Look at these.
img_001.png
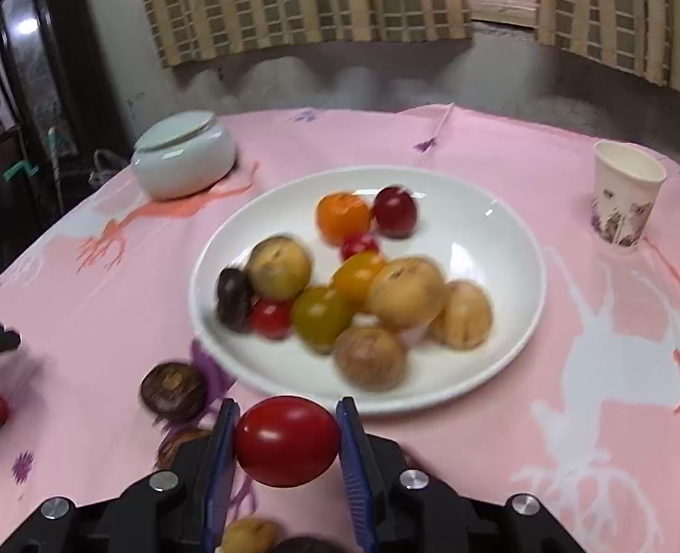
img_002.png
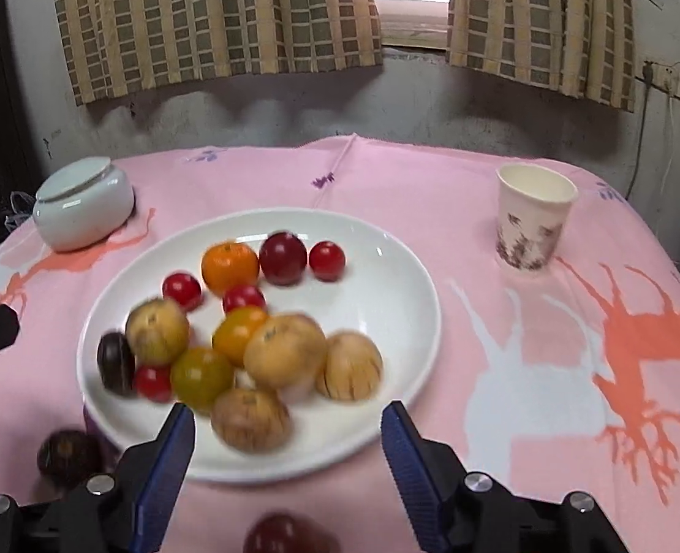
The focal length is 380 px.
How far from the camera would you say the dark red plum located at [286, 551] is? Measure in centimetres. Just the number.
12.5
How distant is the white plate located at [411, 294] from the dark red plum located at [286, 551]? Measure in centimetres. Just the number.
18.7
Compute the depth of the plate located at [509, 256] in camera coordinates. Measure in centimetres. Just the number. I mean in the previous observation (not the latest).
26.5
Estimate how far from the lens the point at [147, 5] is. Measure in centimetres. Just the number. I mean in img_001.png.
83.2
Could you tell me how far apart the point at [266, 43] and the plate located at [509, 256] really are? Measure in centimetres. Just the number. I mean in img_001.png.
96.3
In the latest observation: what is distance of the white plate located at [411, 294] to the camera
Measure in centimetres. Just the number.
26.6
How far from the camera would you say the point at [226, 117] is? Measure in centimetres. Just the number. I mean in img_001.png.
65.0
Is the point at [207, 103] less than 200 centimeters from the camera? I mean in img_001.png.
yep
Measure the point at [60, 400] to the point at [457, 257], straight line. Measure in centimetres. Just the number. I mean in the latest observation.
34.8
